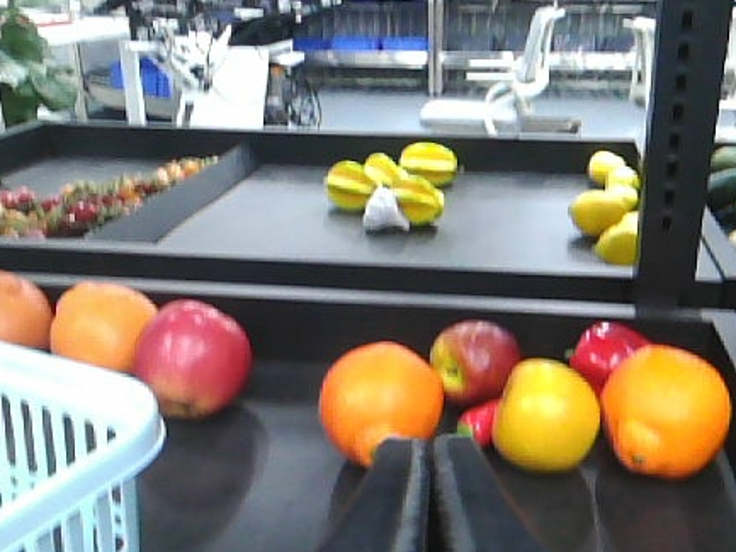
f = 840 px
Operator: I want to know how far pixel (255, 160) is from the camera.
Robot: 1600 mm
Operator: From the camera, how far is pixel (48, 411)?
Robot: 491 mm
Operator: So how far away from us is pixel (181, 416) in this picture?
Robot: 716 mm
Operator: Estimate the distance between the camera and pixel (279, 481).
Robot: 630 mm
Operator: Assess if pixel (189, 235) is at a larger distance from the camera than pixel (673, 457).
Robot: yes
Operator: please estimate depth for pixel (398, 430)
Robot: 605 mm
